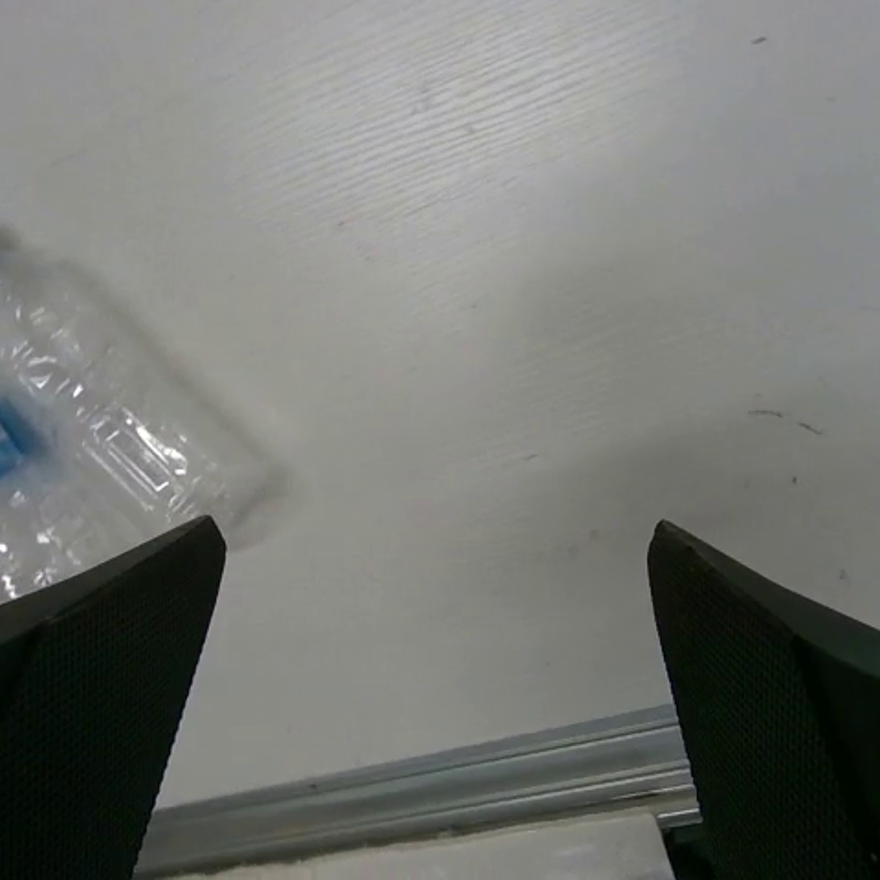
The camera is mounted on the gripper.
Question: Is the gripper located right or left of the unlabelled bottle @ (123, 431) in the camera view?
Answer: right

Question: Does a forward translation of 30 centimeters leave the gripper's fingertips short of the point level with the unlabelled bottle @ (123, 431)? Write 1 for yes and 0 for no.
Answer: 0

